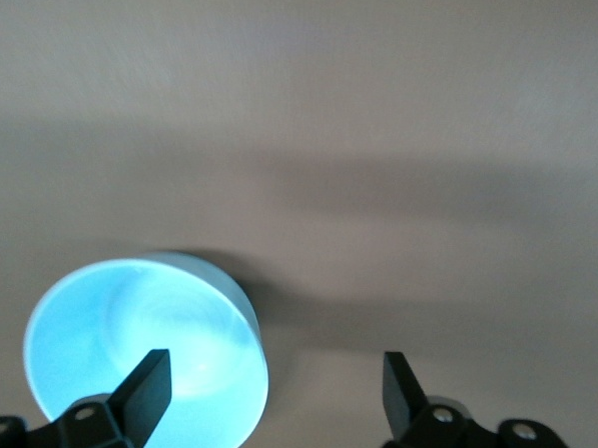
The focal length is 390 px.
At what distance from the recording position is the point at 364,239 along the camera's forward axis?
0.21m

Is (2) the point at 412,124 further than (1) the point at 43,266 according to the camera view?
No

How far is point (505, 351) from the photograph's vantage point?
0.752ft

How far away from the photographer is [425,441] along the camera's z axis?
3.72 inches

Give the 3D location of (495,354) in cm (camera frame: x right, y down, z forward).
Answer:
(11.8, 7.9, 23.0)

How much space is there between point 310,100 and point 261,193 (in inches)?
2.16

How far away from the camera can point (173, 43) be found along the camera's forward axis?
19.3cm

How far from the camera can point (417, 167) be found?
8.02 inches

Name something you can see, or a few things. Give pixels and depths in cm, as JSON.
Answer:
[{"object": "blue bowl", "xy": [103, 330], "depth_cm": 22.8}]

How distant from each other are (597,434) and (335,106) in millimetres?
262

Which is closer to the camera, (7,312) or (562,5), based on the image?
(562,5)

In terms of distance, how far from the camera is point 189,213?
21.5 cm

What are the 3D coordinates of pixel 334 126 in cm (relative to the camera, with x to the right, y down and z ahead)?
(1.8, -5.1, 20.0)

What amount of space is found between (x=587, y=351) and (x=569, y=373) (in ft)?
0.06

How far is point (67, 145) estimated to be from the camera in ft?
0.68

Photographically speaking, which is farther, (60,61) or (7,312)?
(7,312)

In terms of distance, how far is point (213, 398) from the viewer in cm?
23.2

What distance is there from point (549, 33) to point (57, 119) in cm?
25.4
